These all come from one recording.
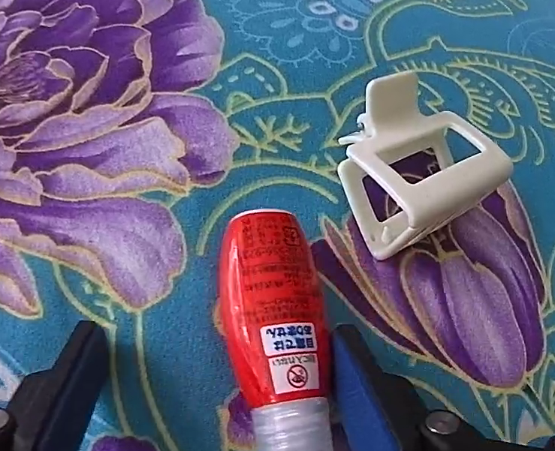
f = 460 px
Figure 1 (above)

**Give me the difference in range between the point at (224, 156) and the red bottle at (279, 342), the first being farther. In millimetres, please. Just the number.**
44

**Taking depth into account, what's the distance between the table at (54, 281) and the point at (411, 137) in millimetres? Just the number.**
120

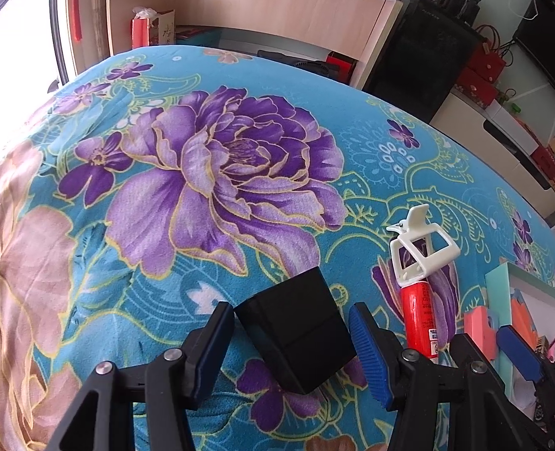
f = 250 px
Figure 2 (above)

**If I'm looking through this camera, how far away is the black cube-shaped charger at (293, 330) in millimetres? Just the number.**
97

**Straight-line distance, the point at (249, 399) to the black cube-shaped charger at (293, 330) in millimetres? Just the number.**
48

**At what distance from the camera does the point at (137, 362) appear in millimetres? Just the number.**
98

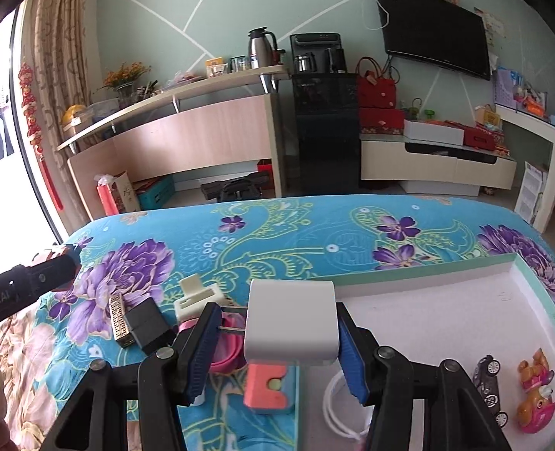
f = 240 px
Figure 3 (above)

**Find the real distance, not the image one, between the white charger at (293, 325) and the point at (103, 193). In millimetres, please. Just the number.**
1505

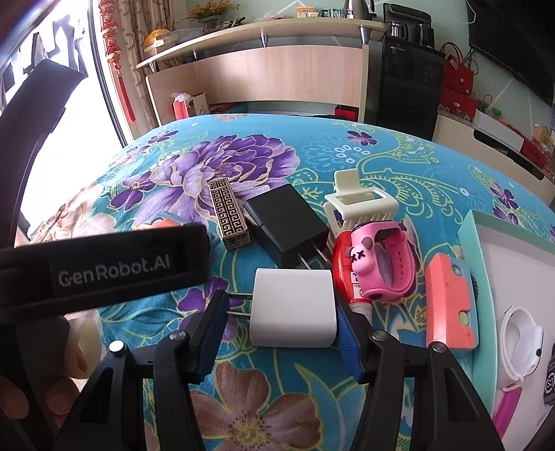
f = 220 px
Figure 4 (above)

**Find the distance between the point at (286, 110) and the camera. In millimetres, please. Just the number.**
1466

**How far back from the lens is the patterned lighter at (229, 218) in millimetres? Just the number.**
162

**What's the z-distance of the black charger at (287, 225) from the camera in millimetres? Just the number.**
137

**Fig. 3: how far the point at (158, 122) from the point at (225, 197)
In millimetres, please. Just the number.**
785

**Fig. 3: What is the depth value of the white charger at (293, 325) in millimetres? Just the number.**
96

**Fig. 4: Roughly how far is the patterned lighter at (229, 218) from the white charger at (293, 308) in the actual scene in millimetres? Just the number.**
91

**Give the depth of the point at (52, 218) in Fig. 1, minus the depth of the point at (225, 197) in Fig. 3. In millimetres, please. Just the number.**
-975

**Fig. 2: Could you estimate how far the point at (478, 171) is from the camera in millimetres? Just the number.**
264

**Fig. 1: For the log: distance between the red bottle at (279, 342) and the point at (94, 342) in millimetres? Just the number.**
45

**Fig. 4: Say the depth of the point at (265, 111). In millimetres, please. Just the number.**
1535

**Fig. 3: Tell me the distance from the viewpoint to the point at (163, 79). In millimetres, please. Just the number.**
1287

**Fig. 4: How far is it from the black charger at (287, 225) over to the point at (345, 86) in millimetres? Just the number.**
1316

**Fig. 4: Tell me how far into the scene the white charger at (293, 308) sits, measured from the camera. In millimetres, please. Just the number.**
98

